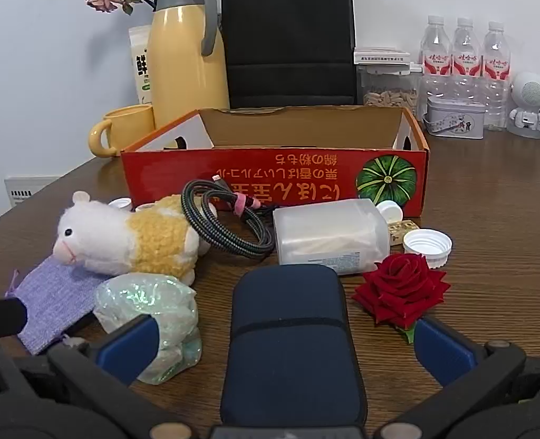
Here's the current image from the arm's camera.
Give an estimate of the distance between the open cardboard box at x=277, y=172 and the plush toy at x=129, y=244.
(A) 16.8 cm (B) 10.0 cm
A
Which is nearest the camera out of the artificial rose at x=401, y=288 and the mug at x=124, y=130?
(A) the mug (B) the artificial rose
B
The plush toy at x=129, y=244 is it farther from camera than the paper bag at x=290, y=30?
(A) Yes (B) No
B
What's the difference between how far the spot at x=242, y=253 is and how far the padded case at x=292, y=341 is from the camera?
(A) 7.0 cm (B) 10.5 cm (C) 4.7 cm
B
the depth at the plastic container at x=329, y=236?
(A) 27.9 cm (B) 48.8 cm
A
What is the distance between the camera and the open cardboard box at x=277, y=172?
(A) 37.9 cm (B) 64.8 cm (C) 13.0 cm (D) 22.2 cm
A
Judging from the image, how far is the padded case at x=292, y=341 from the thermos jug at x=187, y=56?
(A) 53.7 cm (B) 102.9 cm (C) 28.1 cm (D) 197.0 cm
A
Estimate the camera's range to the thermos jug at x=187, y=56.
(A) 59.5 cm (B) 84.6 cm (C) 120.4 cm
A
